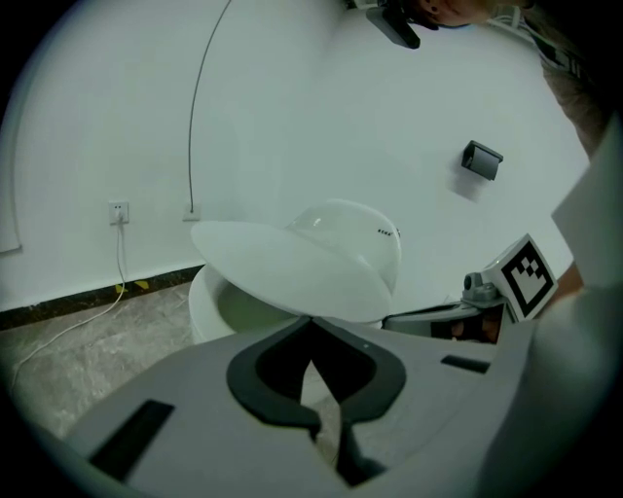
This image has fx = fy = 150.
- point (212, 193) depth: 26.1 inches.
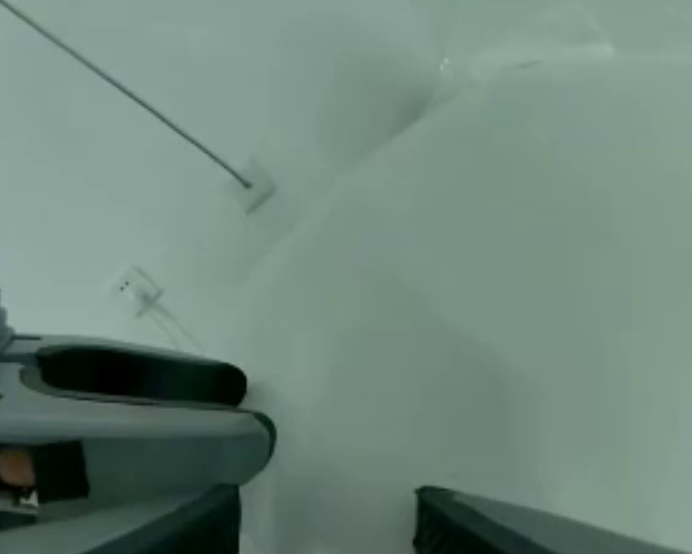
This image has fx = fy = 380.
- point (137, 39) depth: 24.6 inches.
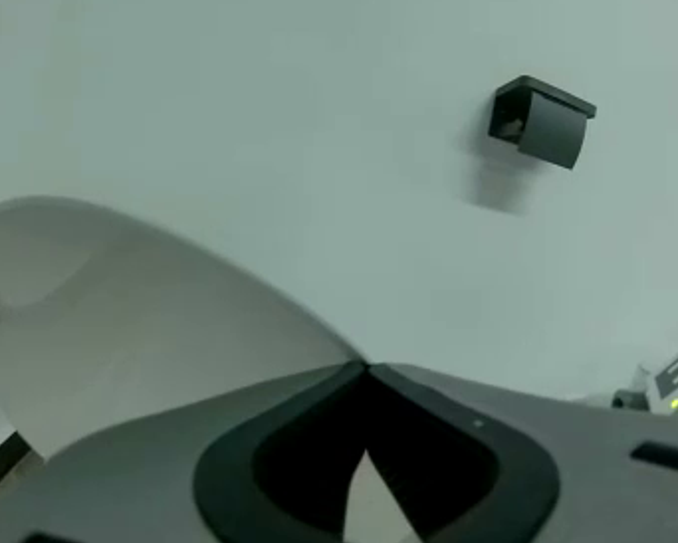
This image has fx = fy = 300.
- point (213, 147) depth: 20.6 inches.
